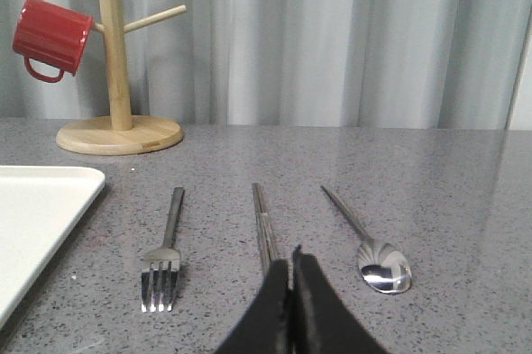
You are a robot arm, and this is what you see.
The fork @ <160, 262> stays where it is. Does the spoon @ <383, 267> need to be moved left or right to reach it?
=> left
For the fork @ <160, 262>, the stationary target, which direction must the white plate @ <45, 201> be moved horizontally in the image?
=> right
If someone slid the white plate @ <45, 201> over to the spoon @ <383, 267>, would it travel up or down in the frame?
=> down
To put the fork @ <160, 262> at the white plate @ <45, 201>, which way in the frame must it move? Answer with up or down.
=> up
